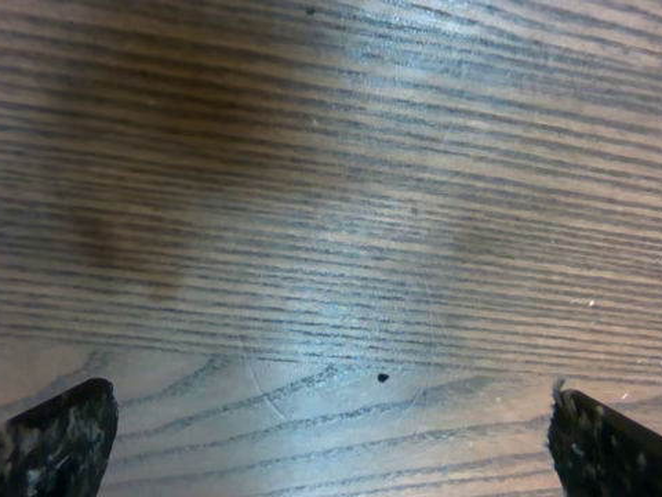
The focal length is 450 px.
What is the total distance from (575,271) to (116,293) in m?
0.129

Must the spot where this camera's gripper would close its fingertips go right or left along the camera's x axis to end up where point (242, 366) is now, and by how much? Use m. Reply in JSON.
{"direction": "left", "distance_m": 0.027}

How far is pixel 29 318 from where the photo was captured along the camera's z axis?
0.121 metres

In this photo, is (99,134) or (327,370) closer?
(99,134)

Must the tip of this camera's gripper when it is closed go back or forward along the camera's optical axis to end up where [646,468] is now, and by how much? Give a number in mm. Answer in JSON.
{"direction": "back", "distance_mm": 29}

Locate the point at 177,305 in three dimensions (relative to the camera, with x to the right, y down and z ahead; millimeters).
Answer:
(-42, 16, 123)

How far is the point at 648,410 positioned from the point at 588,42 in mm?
126

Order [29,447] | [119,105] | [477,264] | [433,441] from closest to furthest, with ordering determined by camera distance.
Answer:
[29,447] → [119,105] → [477,264] → [433,441]

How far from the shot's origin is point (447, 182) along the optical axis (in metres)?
0.116

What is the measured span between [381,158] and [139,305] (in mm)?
76

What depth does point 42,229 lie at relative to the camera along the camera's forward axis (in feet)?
0.368

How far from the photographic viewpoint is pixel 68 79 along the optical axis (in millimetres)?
100

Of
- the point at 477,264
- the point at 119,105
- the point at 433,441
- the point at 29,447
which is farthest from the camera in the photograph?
the point at 433,441

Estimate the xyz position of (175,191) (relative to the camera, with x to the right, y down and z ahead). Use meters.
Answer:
(-0.038, -0.014, 0.111)

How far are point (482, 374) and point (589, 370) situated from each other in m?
0.037

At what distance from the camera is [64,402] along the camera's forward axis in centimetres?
8.0

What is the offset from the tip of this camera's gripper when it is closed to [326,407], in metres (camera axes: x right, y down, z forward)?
(-0.002, 0.016, 0.045)

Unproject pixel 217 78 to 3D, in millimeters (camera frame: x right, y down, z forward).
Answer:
(-26, -39, 102)

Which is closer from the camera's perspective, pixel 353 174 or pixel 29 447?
pixel 29 447

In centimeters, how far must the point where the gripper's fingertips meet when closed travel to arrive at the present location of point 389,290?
4.1

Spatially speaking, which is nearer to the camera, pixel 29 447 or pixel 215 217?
pixel 29 447

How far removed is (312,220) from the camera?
0.382 ft

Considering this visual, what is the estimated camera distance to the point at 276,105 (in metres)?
0.105

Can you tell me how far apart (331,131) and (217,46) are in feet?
0.104

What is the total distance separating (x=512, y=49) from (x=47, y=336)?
14.1 centimetres

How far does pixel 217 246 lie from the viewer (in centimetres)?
11.7

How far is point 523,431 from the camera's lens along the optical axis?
0.151m
